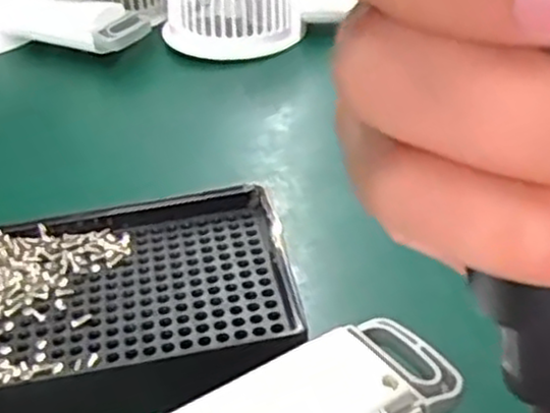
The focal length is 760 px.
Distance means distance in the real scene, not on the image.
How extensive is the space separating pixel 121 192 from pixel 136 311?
0.21 m

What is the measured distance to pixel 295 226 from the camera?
0.33 m

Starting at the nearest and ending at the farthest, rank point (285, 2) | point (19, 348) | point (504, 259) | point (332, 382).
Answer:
point (504, 259) < point (332, 382) < point (19, 348) < point (285, 2)

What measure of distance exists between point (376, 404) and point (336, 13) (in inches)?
12.44

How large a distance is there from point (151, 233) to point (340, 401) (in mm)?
121

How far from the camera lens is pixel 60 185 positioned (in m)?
0.46

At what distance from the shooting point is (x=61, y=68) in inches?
18.80

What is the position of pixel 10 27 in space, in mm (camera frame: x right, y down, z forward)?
(-169, -114, 484)

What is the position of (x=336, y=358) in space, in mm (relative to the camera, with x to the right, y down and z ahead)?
(18, 44, 219)

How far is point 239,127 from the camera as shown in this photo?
0.46 meters

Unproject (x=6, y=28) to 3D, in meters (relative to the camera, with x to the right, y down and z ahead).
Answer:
(-0.172, -0.114, 0.485)

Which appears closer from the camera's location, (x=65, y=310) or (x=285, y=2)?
(x=65, y=310)

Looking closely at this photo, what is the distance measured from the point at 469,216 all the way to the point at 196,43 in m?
0.36

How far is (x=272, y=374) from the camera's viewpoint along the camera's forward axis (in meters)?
0.22

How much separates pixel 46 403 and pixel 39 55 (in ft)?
1.03

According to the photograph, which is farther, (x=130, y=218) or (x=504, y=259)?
(x=130, y=218)

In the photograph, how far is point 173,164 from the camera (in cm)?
46.0

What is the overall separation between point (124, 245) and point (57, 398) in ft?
0.25

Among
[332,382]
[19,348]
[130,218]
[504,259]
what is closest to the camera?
[504,259]

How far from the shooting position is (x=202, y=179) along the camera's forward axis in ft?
1.52

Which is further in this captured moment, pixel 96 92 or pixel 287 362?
pixel 96 92

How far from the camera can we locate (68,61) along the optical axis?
18.67 inches

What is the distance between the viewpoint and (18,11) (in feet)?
1.58
